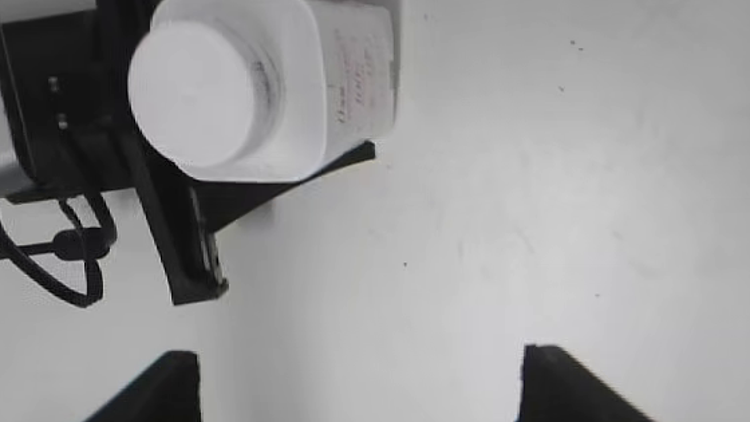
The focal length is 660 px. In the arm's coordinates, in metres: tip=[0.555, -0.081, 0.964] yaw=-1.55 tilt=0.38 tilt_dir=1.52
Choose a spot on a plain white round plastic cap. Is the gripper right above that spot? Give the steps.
Plain white round plastic cap: pixel (193, 90)
Spot straight below the gripper: (512, 160)
Gap right in the image ≈ -0.070 m
Gap up in the image ≈ 0.043 m
Image right, in the arm's axes = (cos(yaw), sin(yaw)) = (cos(-1.55), sin(-1.55)) = (0.021, -1.000)
Image up, in the arm's axes = (-sin(yaw), cos(yaw)) = (1.000, 0.021)
Move = gap right × image right + gap up × image up = -0.070 × (0.021, -1.000) + 0.043 × (1.000, 0.021) = (0.042, 0.071) m
New position = tip + move = (0.555, -0.081) + (0.042, 0.071) = (0.597, -0.010) m
Length of the move = √(0.042² + 0.071²) = 0.082 m
Lined up (within 0.02 m)? 0.082 ≥ 0.02, so no
